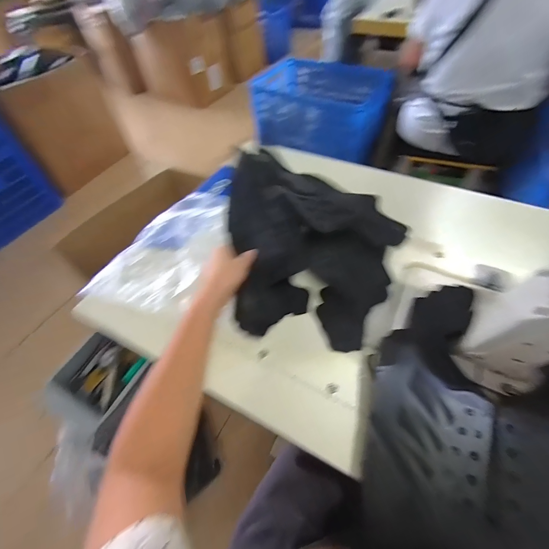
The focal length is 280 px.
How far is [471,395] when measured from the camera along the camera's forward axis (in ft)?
1.020

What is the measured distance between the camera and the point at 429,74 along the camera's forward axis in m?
0.976

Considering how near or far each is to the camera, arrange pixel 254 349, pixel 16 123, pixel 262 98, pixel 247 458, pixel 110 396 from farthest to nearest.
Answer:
pixel 16 123
pixel 262 98
pixel 247 458
pixel 110 396
pixel 254 349

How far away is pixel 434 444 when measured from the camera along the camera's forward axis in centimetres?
29.2

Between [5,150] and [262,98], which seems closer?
[262,98]

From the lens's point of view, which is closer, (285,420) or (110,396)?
(285,420)

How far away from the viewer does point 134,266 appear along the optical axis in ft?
1.605

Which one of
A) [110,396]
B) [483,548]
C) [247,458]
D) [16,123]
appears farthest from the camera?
[16,123]

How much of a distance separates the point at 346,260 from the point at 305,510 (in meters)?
0.354

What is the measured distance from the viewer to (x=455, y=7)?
0.796 metres

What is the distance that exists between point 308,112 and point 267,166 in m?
1.173

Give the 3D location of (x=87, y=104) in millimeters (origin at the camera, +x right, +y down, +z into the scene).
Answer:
(-1278, -1162, 1934)

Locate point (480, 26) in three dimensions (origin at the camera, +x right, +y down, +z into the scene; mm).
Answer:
(566, -679, 776)

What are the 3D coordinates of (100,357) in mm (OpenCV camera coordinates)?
(-296, 141, 480)

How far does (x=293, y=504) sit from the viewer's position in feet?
1.297

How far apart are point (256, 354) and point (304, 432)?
11.3 cm

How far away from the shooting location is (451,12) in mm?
808

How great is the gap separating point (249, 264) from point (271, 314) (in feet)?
0.265

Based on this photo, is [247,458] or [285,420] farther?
[247,458]

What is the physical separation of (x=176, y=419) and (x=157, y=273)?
0.868 ft

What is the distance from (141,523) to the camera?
0.198 metres

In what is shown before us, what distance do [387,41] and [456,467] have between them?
1.683 metres

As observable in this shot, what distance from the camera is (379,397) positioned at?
0.332m
